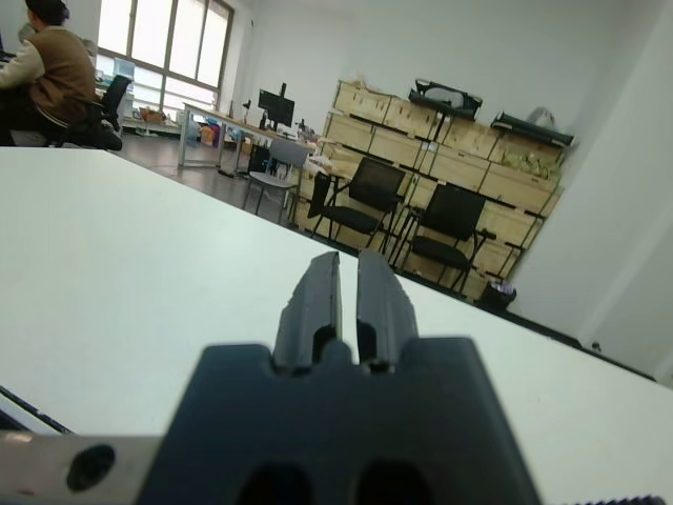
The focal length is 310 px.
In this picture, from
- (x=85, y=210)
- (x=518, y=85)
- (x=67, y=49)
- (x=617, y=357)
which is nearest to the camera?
(x=85, y=210)

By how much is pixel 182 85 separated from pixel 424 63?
11.499 feet

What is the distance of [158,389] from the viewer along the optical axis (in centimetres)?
24.4

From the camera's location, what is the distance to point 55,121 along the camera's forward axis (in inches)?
72.79

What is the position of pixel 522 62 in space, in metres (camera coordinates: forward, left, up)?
(2.891, -1.637, 1.943)

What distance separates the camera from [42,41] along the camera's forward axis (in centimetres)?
165.3

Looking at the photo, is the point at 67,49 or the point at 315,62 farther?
the point at 315,62

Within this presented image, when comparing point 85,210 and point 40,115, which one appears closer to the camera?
point 85,210

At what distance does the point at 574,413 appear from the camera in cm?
41.0

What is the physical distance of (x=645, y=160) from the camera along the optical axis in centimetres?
226.0

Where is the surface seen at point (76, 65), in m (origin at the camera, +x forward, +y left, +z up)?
(1.810, 1.629, 1.228)

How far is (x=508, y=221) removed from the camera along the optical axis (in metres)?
2.765

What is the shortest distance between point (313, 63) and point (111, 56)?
2398 millimetres

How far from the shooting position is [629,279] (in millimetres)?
2365

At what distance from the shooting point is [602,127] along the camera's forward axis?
94.35 inches

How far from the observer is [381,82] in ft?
10.810

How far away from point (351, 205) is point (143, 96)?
3.497m

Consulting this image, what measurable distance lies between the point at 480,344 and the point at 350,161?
2921 millimetres

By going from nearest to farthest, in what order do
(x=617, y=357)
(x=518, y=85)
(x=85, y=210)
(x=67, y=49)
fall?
(x=85, y=210)
(x=67, y=49)
(x=617, y=357)
(x=518, y=85)

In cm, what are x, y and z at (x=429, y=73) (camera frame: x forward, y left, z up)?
(313.7, -82.9, 198.4)

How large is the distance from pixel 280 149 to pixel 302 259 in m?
2.666

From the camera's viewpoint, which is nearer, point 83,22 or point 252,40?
point 83,22

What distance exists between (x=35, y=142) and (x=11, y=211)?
2.173m
